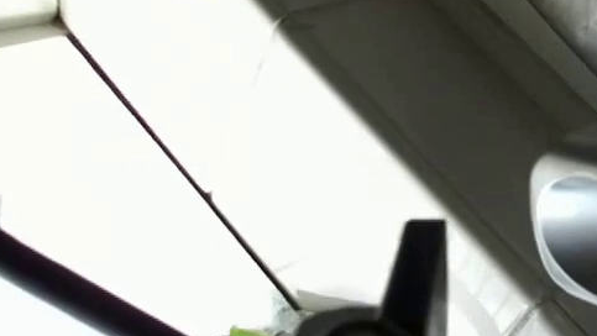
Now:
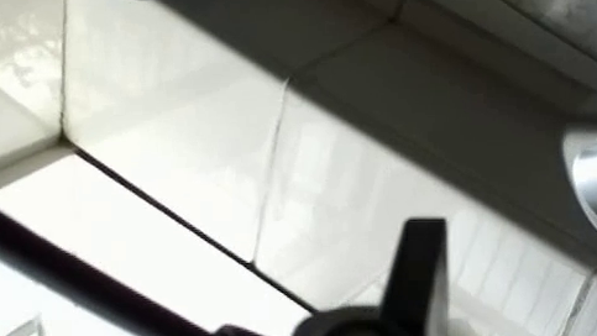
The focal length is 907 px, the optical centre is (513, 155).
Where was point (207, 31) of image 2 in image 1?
out of view
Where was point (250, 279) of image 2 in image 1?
[207, 214]
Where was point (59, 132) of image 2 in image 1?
[55, 11]
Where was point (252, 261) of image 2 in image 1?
[211, 193]
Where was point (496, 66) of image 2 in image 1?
[503, 59]
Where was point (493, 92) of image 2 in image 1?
[492, 85]
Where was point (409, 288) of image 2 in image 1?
on the gripper
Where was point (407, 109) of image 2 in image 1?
[394, 82]
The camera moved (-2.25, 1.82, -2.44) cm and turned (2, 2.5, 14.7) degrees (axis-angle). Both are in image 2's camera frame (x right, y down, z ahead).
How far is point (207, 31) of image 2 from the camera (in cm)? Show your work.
Match in image 1: out of view, so can't triangulate
Depth by eye: about 39.3 cm
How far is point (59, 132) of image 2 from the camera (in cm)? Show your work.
Match in image 1: (55, 11)
Lens distortion: small
Without the rotation = (55, 11) rotated by (-2, -2.5, -14.7) degrees = (-12, 168)
Shift in x = -12 - 59 = -71 px
Pixels from centre = -12 - 513 = -525 px
Depth = (focal length * move right - pixels from centre * move ahead) / shift = (907 * (-2.25) - (-525) * (-2.44)) / (-71) = (-2040.75 - 1281) / (-71) = -3321.75 / (-71) = 46.8 cm
